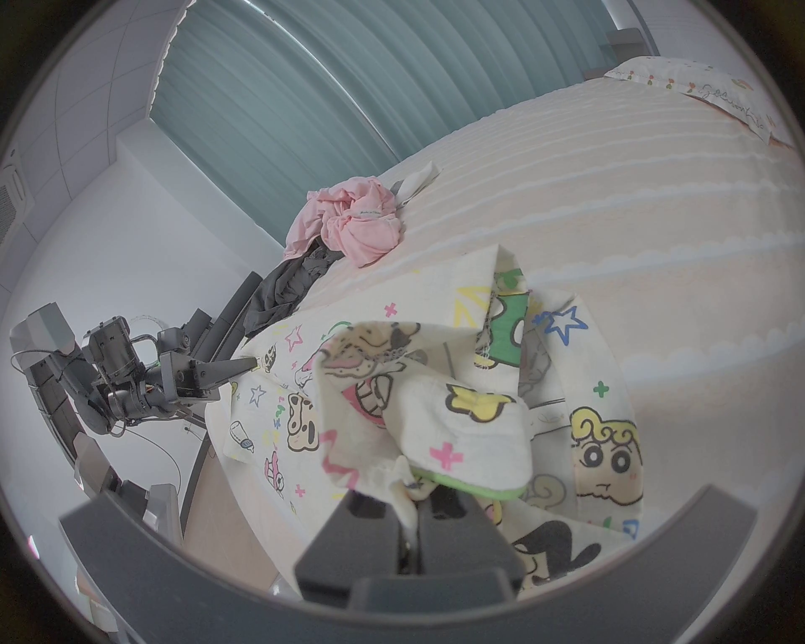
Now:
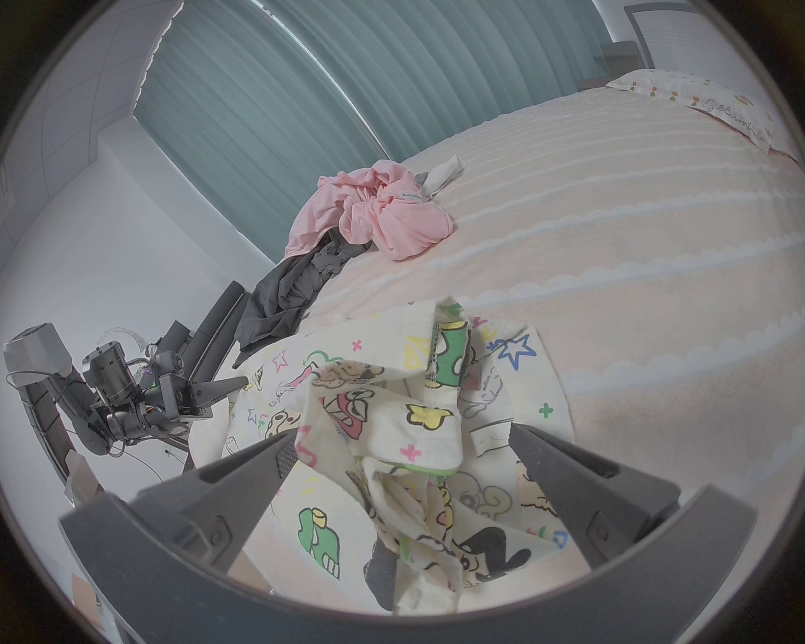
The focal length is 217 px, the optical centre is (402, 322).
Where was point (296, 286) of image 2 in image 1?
[289, 284]
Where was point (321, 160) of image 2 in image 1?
[332, 157]
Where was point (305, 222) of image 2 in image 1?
[297, 231]
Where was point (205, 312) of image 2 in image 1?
[225, 302]
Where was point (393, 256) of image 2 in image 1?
[355, 263]
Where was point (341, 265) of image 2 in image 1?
[327, 267]
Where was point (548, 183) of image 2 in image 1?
[485, 193]
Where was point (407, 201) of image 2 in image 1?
[362, 219]
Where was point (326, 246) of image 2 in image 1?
[315, 251]
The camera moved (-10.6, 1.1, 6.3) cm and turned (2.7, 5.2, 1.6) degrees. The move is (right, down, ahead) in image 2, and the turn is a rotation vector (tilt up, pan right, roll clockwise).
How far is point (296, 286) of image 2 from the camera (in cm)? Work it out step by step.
Same point in image 1: (289, 284)
Lens distortion: too large to triangulate
Depth: about 38.5 cm
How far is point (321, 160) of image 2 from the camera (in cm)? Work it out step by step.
Same point in image 1: (332, 157)
Lens distortion: too large to triangulate
Depth: about 127.5 cm
